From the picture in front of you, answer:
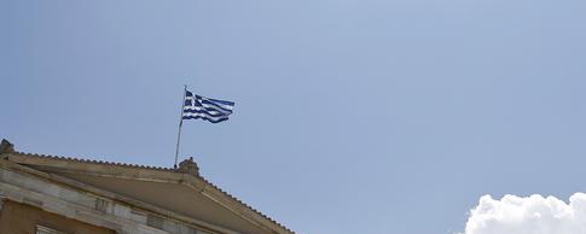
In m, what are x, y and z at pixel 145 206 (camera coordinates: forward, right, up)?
(29.39, -4.93, -3.02)

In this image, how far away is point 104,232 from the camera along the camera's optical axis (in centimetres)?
2825

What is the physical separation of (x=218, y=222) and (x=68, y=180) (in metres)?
5.56

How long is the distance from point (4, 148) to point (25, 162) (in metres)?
0.76

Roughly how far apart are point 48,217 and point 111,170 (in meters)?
2.76

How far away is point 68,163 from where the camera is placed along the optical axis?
28390 mm

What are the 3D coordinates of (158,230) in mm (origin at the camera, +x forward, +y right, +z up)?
(29407, -4491, -3845)

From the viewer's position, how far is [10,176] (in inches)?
1071

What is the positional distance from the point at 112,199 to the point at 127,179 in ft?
3.33

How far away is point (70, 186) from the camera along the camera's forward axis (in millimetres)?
28270

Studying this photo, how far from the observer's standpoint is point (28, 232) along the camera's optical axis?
26826 millimetres

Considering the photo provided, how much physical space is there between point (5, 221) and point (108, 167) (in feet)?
12.8

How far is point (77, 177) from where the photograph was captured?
2874cm

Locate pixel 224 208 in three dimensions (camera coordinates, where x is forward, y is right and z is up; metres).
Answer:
(31.29, -2.47, -3.30)

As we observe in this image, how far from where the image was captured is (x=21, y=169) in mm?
27372

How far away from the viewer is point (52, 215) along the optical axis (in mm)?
27562

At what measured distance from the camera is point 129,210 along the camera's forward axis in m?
29.1
